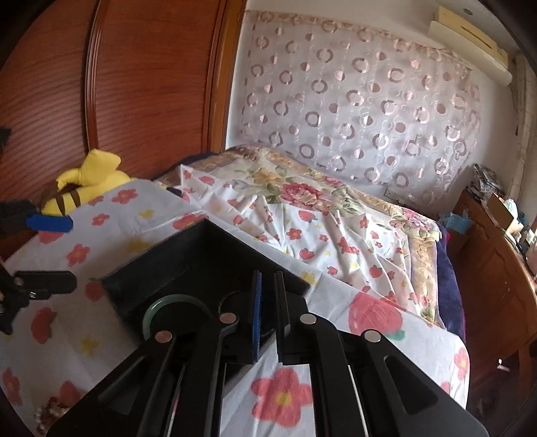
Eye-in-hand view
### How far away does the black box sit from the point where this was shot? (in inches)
8.7 inches

